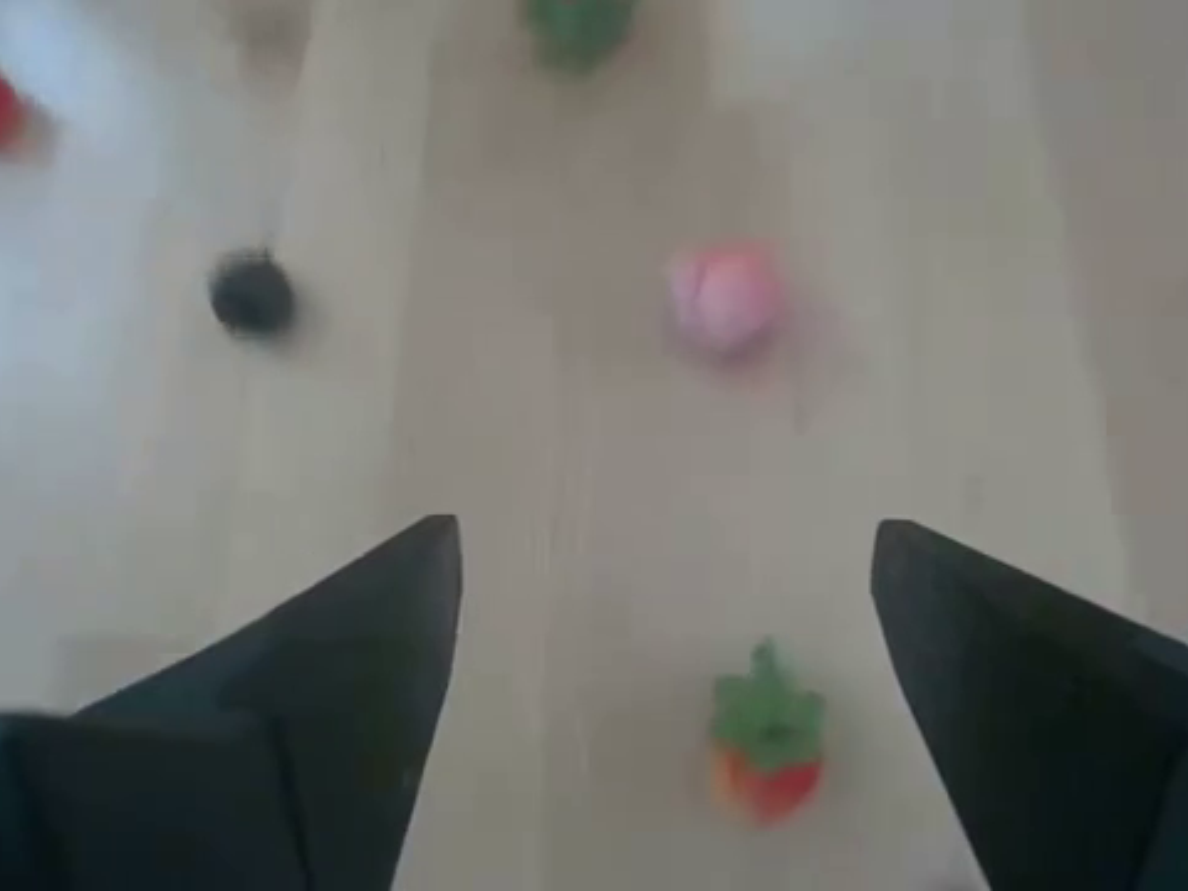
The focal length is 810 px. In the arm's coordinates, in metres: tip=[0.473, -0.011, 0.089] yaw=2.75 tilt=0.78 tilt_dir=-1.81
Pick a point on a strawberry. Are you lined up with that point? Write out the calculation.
Strawberry: at (766, 709)
Where the gripper would land if it went straight down: (691, 676)
Offset right in the picture ≈ 0.016 m
Offset up in the picture ≈ -0.008 m
Picture right, in the arm's axes = (cos(yaw), sin(yaw)) = (cos(2.75), sin(2.75)) = (-0.924, 0.382)
Picture up, in the arm's axes = (-sin(yaw), cos(yaw)) = (-0.382, -0.924)
Move = offset right · picture right + offset up · picture up = 0.016 · (-0.924, 0.382) + (-0.008) · (-0.382, -0.924) = (-0.012, 0.014) m
New position = tip + move = (0.473, -0.011) + (-0.012, 0.014) = (0.461, 0.003) m
Length of the move = √((-0.012)² + 0.014²) = 0.018 m
Lined up (within 0.02 m)? 0.018 < 0.02, so yes
